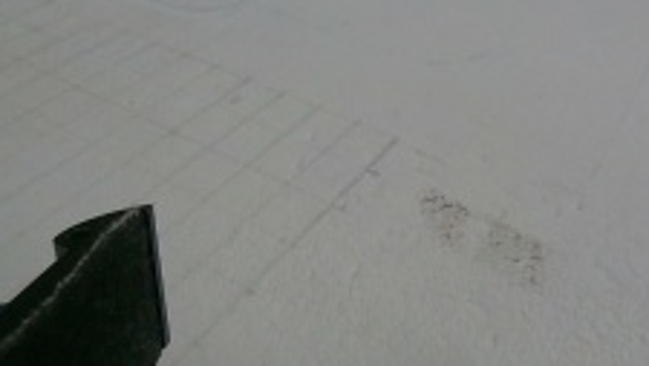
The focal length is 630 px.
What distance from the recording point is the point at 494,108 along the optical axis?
27.4 centimetres

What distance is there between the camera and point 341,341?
182mm

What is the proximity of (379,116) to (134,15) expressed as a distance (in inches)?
5.98

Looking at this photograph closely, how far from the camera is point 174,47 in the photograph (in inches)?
12.27

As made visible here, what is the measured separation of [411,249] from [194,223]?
75 millimetres

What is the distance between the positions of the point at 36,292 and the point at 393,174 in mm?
177

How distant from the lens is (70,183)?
9.33 inches

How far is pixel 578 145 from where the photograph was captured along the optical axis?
0.831 feet

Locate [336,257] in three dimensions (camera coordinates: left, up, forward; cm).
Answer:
(-0.4, -2.5, 20.7)

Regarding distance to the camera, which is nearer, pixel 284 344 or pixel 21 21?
pixel 284 344

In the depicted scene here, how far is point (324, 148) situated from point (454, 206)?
0.058 meters

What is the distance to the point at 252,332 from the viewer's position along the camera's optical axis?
0.606 feet

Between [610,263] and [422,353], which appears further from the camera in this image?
[610,263]

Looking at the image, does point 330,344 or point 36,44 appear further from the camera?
point 36,44

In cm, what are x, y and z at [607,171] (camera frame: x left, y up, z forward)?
(-11.2, 0.5, 24.0)

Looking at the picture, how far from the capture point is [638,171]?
0.789 feet

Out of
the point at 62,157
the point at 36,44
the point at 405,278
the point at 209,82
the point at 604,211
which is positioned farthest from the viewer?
the point at 36,44

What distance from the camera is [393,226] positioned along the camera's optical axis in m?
0.218

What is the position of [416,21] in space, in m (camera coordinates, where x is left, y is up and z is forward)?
(-0.050, 0.086, 0.334)

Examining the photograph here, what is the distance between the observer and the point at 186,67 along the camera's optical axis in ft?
0.977

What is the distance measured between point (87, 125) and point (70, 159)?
2.3 centimetres

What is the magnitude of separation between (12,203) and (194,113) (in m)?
0.078

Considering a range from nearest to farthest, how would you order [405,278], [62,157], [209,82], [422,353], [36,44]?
1. [422,353]
2. [405,278]
3. [62,157]
4. [209,82]
5. [36,44]
